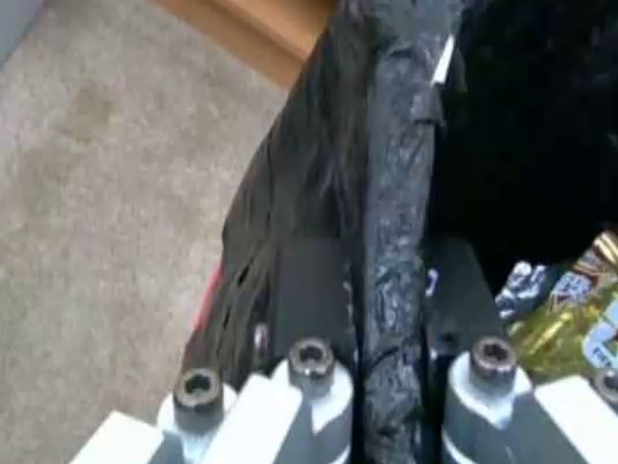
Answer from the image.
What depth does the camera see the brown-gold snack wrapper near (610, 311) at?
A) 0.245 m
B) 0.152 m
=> A)
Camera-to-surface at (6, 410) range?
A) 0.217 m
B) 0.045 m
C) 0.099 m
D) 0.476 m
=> D)
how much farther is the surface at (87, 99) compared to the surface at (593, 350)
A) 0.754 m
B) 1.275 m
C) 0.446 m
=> C)
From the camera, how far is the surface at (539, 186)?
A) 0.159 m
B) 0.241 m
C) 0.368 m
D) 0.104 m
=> B)
